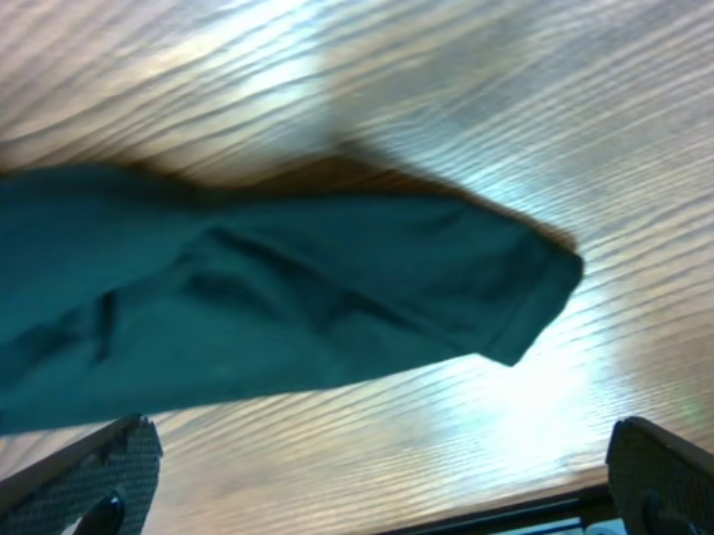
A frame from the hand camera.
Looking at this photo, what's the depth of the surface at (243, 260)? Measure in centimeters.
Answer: 24.8
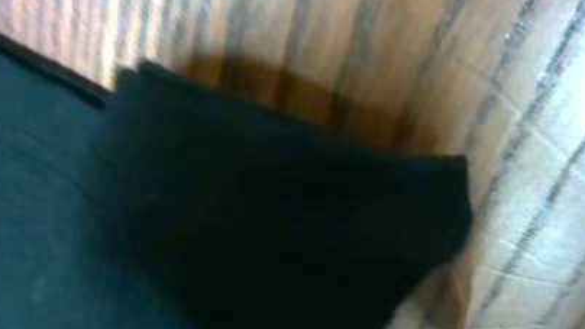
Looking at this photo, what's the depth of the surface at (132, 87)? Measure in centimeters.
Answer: 8.8
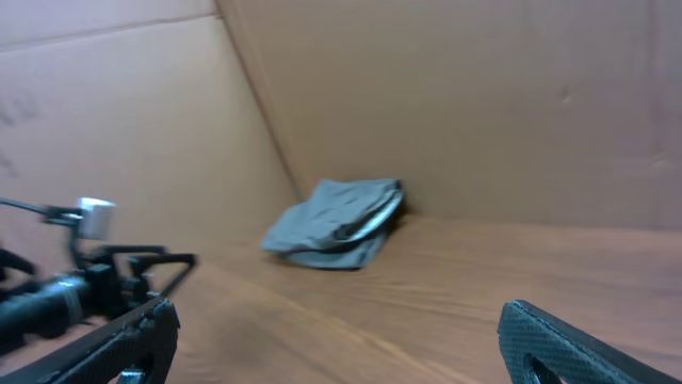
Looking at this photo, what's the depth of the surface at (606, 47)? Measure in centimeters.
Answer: 46.7
